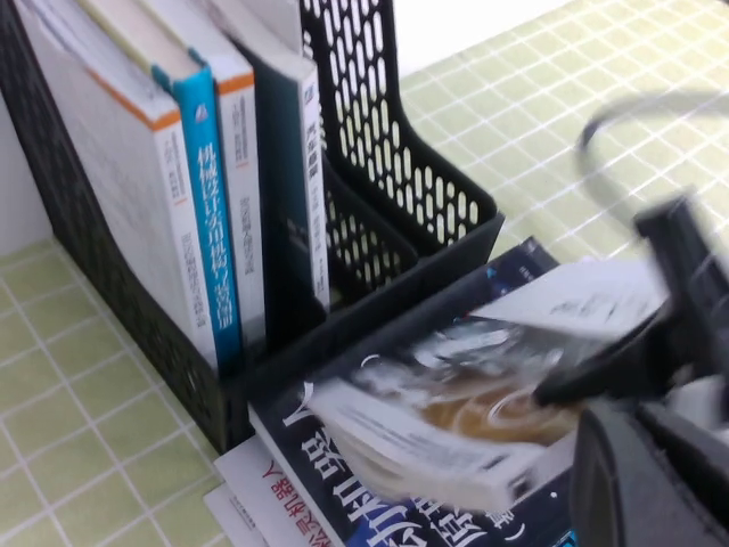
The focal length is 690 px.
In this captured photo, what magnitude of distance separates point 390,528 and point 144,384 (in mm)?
226

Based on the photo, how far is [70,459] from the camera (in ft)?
1.54

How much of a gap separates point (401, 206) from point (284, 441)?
265mm

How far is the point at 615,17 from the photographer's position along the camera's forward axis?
88.0cm

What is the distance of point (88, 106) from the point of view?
331 mm

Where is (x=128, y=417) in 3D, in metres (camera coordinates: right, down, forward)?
(-0.168, 0.097, 0.493)

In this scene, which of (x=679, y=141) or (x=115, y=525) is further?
(x=679, y=141)

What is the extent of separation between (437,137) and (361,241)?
209 mm

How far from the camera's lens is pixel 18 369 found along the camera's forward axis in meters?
0.51

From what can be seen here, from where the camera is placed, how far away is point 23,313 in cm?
54.1

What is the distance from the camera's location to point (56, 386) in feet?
1.65

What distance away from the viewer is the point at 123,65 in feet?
0.96

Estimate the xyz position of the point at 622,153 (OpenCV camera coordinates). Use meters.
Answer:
(0.263, -0.131, 0.717)

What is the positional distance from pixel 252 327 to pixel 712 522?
0.40 m

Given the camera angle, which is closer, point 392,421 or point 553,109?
point 392,421

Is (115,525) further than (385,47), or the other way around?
(385,47)

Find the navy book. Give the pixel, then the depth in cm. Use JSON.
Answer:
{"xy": [524, 268], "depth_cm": 53.5}

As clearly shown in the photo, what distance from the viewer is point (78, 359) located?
52.0 cm
